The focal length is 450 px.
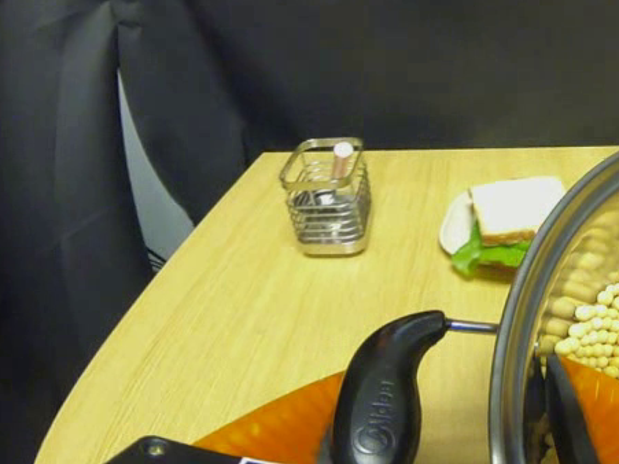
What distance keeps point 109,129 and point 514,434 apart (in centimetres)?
65.3

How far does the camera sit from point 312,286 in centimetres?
32.5

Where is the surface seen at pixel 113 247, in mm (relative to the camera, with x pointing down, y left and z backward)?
(40, 310, -640)

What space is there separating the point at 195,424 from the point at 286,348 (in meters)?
0.085

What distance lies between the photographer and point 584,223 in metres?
0.114

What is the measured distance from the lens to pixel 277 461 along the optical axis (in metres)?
0.087

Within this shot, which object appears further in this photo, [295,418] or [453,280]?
[453,280]

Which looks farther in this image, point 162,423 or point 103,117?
point 103,117

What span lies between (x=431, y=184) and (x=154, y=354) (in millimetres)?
304

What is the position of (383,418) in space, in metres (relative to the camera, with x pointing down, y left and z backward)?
(0.052, -0.014, -0.098)

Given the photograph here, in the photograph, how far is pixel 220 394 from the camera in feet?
0.836

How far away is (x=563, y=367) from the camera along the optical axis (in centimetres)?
11.0

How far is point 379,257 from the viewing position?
0.336 meters

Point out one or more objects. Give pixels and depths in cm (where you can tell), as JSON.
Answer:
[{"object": "black side handle", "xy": [386, 424], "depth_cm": 9.6}, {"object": "wire holder", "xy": [324, 196]}, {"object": "sandwich", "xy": [505, 217]}]

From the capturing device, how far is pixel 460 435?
19.7 centimetres

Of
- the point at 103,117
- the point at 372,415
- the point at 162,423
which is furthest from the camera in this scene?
the point at 103,117

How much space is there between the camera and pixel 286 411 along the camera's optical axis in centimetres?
11.2

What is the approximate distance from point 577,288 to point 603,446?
0.079 meters
